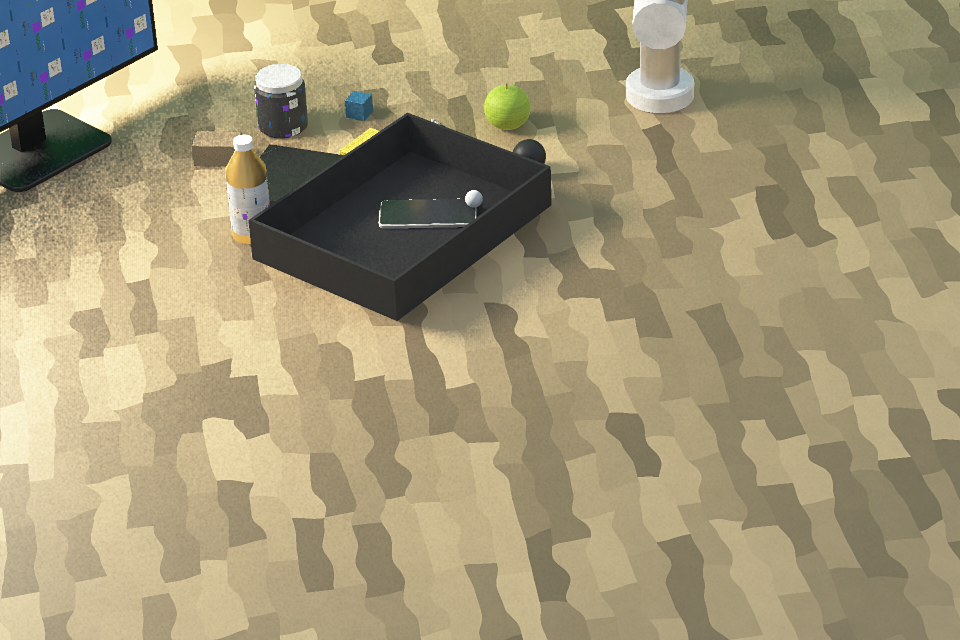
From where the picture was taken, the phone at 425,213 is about 4.45m away.
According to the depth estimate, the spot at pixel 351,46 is 4.93m from the camera.
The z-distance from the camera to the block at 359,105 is 4.70m.
